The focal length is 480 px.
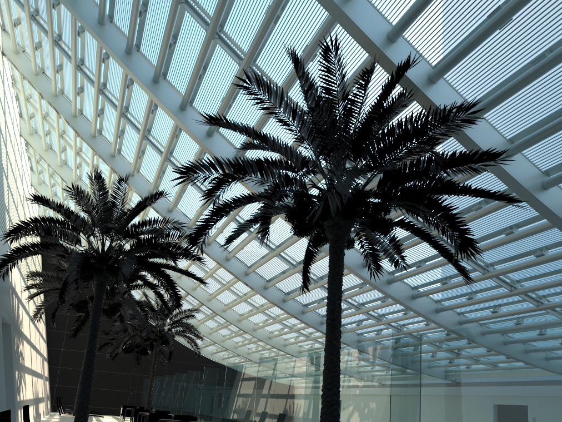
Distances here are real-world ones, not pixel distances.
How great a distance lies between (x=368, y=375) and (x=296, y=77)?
6.07 metres

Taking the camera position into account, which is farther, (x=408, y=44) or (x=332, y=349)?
(x=408, y=44)

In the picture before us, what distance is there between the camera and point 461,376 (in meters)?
6.02

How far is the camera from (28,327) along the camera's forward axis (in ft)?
63.3

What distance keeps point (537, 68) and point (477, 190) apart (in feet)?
6.80

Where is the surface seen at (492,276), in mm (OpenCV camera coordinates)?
(5241, 1612, 11916)

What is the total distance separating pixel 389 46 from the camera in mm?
8566

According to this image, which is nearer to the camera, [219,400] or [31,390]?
[219,400]

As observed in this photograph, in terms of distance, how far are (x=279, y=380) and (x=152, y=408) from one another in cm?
1830

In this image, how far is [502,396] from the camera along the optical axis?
536cm

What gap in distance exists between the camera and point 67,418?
14755 mm

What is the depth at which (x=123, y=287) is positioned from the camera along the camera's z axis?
1365 centimetres

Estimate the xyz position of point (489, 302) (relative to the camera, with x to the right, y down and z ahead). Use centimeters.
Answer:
(608, 263, 1387)

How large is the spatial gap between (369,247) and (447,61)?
338cm

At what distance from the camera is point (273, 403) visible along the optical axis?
11.4 metres

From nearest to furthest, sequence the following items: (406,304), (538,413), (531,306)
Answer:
(538,413) < (531,306) < (406,304)

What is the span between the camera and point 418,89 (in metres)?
8.58

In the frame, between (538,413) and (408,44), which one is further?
(408,44)

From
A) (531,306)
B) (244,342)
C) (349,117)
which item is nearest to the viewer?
(349,117)

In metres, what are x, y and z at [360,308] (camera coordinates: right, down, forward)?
(2.91, 3.51, 17.35)

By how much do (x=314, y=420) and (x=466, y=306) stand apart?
697cm

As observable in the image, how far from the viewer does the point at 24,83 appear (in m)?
20.5

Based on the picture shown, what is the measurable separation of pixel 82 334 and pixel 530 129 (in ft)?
105
